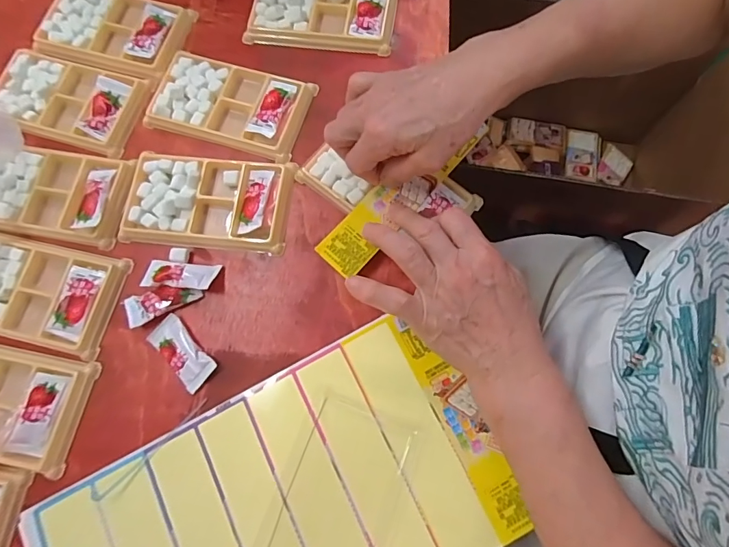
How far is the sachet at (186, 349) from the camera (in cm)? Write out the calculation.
Edges: (158, 324), (205, 382)
True span ≈ 5.8 cm
Span in pixels = sqrt((205 - 158)^2 + (382 - 324)^2) = 75 px
Focal length ≈ 440 px
Depth = focal length * true span / span in pixels = 440 * 5.8 / 75 = 34.0 cm
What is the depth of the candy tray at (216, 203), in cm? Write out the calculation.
Edges: (128, 196), (288, 210)
True span ≈ 13.3 cm
Span in pixels = sqrt((288 - 128)^2 + (210 - 196)^2) = 161 px
Depth = focal length * true span / span in pixels = 440 * 13.3 / 161 = 36.3 cm
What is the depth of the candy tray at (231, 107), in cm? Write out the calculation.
Edges: (159, 85), (302, 125)
True span ≈ 13.2 cm
Span in pixels = sqrt((302 - 159)^2 + (125 - 85)^2) = 148 px
Depth = focal length * true span / span in pixels = 440 * 13.2 / 148 = 39.2 cm
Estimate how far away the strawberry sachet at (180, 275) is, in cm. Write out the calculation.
Edges: (145, 273), (216, 278)
True span ≈ 5.7 cm
Span in pixels = sqrt((216 - 145)^2 + (278 - 273)^2) = 71 px
Depth = focal length * true span / span in pixels = 440 * 5.7 / 71 = 35.3 cm
